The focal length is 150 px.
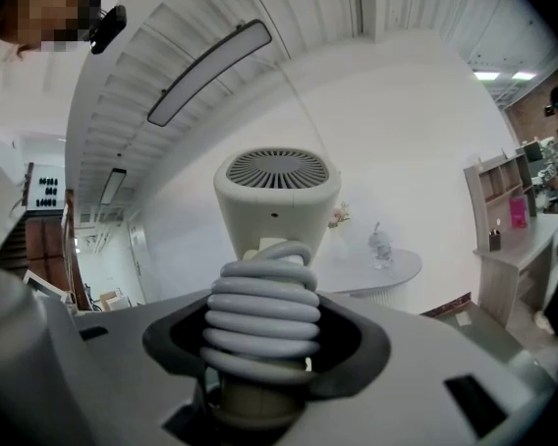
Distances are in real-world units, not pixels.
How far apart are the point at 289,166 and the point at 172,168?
2.164 metres

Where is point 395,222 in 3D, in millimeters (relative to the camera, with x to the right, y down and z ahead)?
(780, 5, 867)

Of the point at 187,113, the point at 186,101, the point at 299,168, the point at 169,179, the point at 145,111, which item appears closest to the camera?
the point at 299,168

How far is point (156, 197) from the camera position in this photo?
5.837 feet

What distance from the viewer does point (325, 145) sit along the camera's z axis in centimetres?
98.2

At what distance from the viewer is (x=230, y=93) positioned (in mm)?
1207

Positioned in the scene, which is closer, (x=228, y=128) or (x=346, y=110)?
(x=346, y=110)

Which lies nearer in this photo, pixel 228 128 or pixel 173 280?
pixel 228 128

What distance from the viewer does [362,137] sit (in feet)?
2.898

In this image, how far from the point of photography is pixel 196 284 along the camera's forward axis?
1578 millimetres

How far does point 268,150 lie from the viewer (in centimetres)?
10.9

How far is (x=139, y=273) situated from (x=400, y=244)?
406.1 centimetres

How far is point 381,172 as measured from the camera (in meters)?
0.869

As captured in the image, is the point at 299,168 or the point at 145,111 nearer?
the point at 299,168

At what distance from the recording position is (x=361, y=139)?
0.890 meters

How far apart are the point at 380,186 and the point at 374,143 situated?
29.8cm

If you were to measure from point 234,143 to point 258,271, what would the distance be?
1.457m

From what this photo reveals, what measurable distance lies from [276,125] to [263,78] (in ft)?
2.021

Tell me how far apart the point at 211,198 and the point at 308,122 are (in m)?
1.127

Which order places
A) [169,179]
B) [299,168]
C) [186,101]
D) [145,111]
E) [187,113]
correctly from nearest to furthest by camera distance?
[299,168]
[186,101]
[145,111]
[187,113]
[169,179]

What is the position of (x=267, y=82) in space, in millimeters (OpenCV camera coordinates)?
(-82, -1343, 1072)

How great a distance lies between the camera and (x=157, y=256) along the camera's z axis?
74.39 inches

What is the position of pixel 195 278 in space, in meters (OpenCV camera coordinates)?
(-1.002, 0.685, 1.580)
